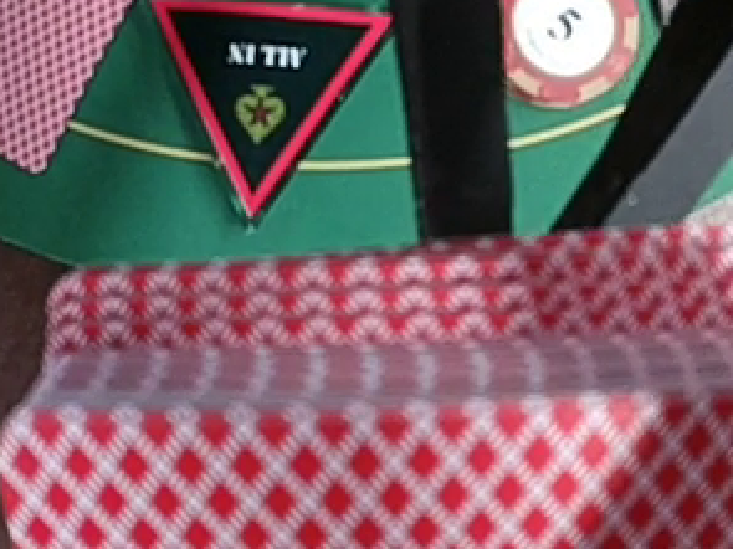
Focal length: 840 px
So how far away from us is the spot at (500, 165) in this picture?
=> approximately 0.091 metres
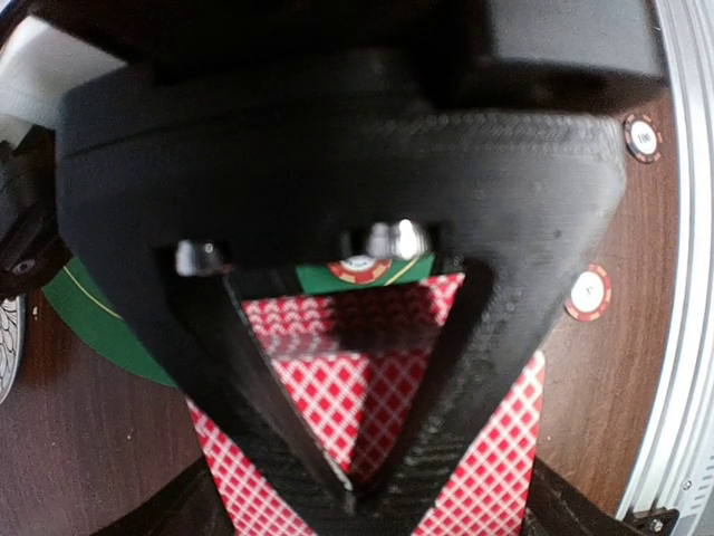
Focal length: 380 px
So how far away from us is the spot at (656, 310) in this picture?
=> approximately 0.225 metres
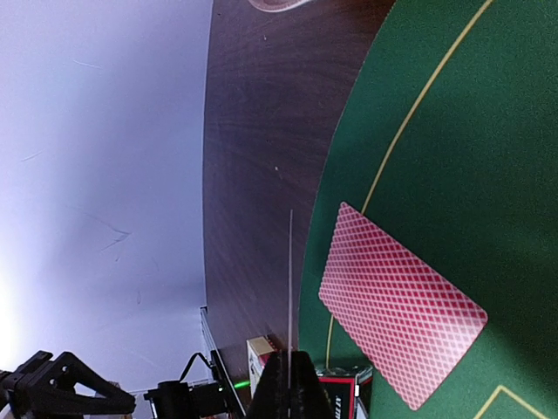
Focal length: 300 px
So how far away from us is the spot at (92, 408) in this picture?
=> approximately 0.144 metres
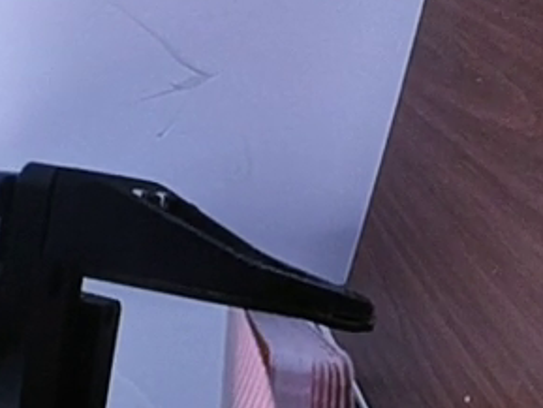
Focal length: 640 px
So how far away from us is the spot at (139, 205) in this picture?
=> approximately 0.136 metres
